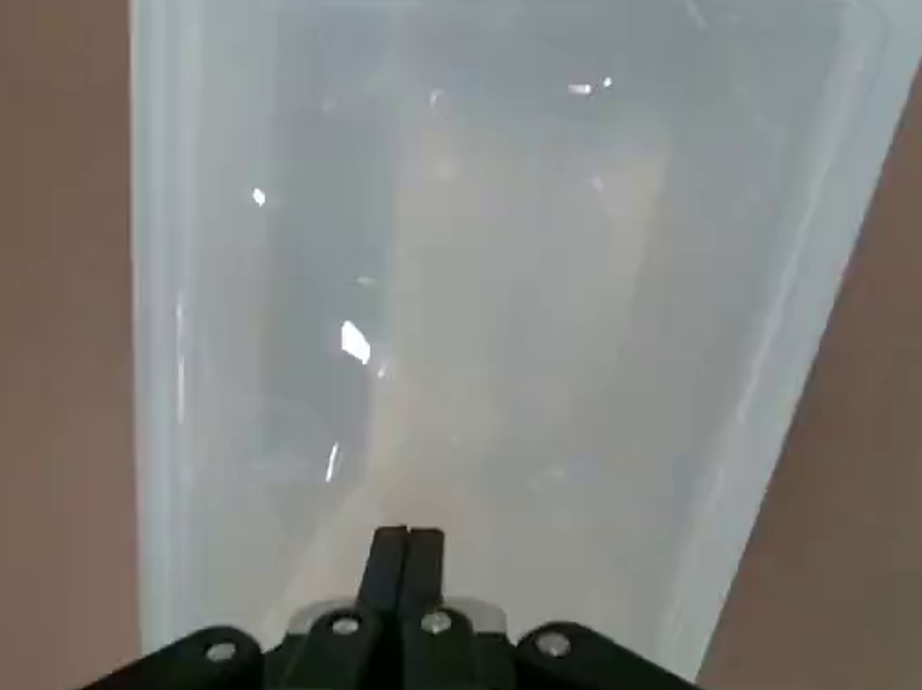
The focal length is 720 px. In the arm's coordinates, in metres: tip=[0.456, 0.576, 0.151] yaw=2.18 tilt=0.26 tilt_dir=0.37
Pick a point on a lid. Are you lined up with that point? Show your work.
Lid: at (510, 153)
Spot straight below the gripper: (452, 331)
Offset right in the picture ≈ 0.021 m
Offset up in the picture ≈ 0.068 m
Picture right, in the arm's axes = (cos(yaw), sin(yaw)) = (cos(2.18), sin(2.18)) = (-0.572, 0.820)
Picture up, in the arm's axes = (-sin(yaw), cos(yaw)) = (-0.820, -0.572)
Move = offset right · picture right + offset up · picture up = 0.021 · (-0.572, 0.820) + 0.068 · (-0.820, -0.572) = (-0.068, -0.022) m
Target = tip + move = (0.456, 0.576) + (-0.068, -0.022) = (0.388, 0.554) m
Distance to move = √((-0.068)² + (-0.022)²) = 0.071 m
Lined up (within 0.02 m)? 0.071 ≥ 0.02, so no
